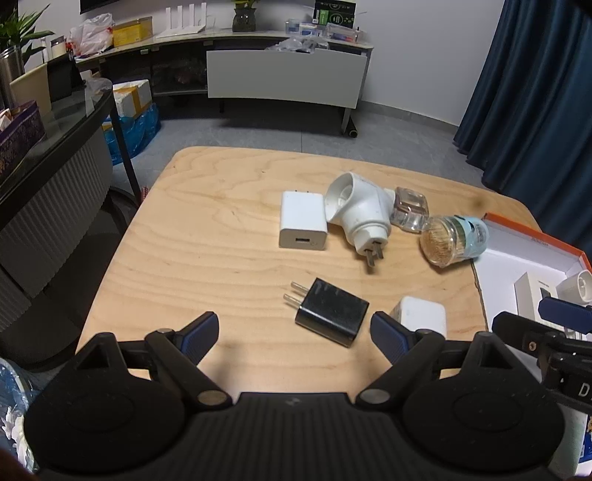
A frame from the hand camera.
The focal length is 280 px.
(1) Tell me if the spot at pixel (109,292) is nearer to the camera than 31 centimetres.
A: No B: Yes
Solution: B
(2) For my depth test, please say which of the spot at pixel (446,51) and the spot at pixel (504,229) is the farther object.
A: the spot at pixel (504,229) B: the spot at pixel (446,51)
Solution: B
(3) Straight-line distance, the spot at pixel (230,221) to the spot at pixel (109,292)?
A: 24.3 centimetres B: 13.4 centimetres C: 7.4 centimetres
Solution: B
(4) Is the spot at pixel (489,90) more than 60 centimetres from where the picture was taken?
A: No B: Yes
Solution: B
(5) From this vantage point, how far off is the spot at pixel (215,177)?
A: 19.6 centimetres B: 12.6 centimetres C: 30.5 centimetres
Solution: C
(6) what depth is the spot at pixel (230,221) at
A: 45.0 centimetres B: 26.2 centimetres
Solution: B
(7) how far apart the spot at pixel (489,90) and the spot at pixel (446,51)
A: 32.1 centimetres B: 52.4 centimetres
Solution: A
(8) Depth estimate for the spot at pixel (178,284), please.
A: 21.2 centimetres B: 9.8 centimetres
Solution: A
